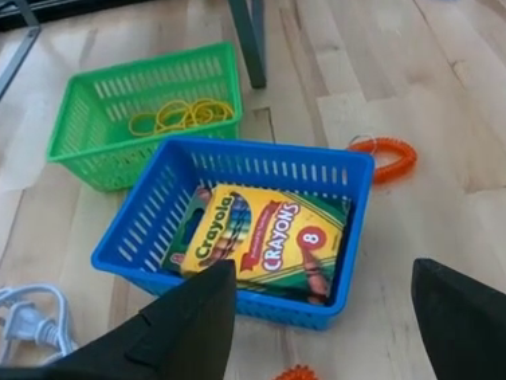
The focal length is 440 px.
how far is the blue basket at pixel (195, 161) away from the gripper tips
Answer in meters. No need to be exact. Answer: About 0.23m straight-line.
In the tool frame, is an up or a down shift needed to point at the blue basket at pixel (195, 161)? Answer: Move the gripper down.
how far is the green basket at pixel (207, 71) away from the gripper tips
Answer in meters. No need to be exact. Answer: About 0.33m straight-line.
